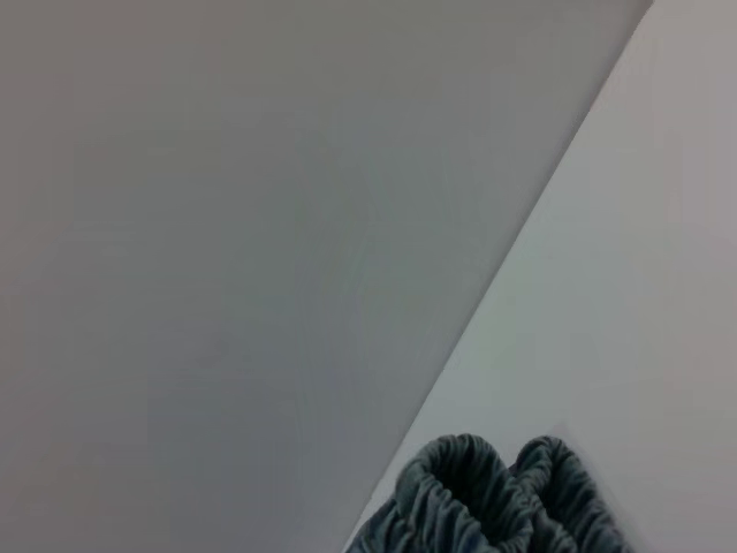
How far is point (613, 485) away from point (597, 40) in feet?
0.80

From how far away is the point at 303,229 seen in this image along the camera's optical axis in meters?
0.37

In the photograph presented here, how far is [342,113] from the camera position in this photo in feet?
1.18

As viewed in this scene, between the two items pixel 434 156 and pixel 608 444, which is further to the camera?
pixel 434 156

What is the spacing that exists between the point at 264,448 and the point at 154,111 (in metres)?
0.20

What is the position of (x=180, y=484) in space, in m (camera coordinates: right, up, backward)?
(-0.111, -0.117, -0.399)

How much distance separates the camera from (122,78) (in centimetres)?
32.5

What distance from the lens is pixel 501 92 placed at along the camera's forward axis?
0.38 m

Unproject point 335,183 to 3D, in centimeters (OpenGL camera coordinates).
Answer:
(-2.2, 5.0, -37.1)

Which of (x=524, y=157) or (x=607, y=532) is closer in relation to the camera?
(x=607, y=532)

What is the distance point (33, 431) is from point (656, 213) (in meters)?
0.32

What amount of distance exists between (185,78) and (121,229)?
80 mm

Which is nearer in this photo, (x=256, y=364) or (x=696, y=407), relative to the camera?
(x=696, y=407)

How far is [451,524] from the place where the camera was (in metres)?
0.24

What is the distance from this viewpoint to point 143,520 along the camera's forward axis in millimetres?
399

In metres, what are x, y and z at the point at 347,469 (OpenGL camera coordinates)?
(-0.018, -0.118, -0.431)

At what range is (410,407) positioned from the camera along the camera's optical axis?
43.0 centimetres

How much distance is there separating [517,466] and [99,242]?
22.4cm

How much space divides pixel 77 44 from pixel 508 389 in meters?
0.26

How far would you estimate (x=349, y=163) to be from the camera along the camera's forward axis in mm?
370

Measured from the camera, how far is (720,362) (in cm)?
23.8
